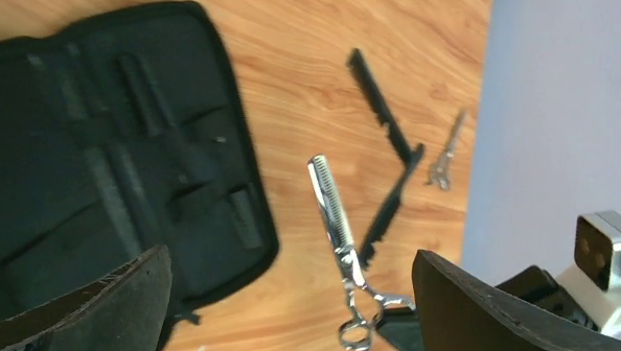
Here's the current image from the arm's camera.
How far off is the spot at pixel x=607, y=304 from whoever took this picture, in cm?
It's 28.5 centimeters away.
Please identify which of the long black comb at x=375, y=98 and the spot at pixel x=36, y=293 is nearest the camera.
The spot at pixel x=36, y=293, I think.
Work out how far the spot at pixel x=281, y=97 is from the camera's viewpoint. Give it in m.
Estimated at 0.423 meters.
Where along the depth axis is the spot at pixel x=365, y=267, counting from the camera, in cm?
I'd estimate 54.8 centimeters.
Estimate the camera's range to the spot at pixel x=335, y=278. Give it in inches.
I'd say 19.9 inches.
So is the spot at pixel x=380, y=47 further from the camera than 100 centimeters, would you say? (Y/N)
N
